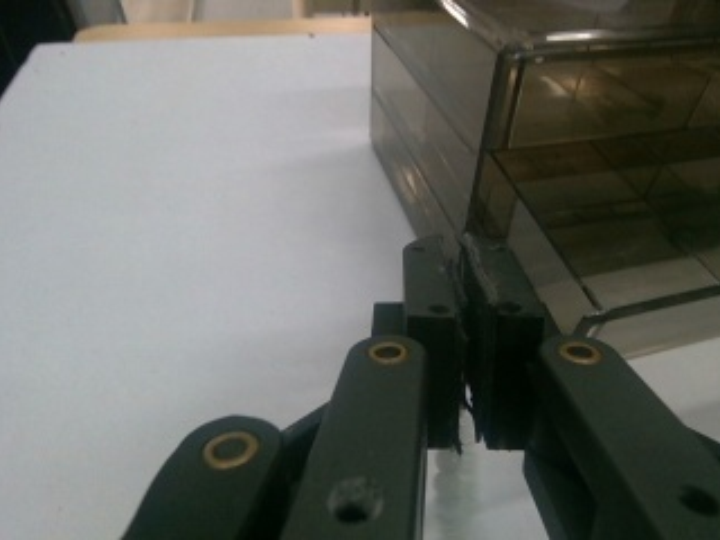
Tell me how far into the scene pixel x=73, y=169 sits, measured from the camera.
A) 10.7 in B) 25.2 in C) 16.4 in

A

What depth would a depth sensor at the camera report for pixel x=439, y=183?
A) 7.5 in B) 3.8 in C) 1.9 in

A

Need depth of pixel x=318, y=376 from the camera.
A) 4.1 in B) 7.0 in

B

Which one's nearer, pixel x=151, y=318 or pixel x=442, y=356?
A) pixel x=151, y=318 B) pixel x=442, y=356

B

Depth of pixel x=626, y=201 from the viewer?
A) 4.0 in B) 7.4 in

B

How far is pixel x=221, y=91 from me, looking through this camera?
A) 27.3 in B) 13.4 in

B

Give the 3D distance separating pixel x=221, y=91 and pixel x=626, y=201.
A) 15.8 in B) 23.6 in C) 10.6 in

C

